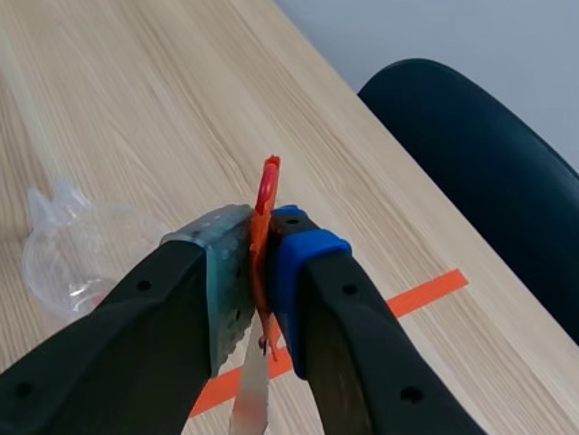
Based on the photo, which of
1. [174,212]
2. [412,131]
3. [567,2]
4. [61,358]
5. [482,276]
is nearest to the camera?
[61,358]

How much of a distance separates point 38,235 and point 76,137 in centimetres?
20.0

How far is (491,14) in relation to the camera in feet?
2.87

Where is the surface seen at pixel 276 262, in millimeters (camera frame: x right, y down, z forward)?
(-3, 10, 116)

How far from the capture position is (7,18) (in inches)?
23.94

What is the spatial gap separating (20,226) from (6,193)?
0.04 m

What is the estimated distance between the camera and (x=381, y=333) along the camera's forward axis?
7.7 cm

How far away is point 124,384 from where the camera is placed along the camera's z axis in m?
0.08

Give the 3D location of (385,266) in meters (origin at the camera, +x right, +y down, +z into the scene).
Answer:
(0.094, 0.048, 0.514)

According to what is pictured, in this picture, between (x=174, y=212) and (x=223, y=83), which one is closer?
(x=174, y=212)

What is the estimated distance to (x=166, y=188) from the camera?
510 millimetres

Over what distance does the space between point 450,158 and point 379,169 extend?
9.7 centimetres

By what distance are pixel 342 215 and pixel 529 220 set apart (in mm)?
216

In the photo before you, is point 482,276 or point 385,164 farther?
point 385,164

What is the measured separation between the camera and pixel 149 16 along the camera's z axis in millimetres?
679

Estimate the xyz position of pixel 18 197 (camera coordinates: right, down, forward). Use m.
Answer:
(-0.233, -0.017, 0.462)

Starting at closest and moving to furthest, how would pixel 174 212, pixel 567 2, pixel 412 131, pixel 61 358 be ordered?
1. pixel 61 358
2. pixel 174 212
3. pixel 412 131
4. pixel 567 2

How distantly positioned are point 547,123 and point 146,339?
1.11 meters

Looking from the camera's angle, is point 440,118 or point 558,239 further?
point 440,118

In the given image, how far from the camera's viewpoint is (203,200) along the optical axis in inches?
20.17

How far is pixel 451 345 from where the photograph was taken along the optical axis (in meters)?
0.47

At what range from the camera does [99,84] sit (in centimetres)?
57.8

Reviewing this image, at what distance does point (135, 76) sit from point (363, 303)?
574mm
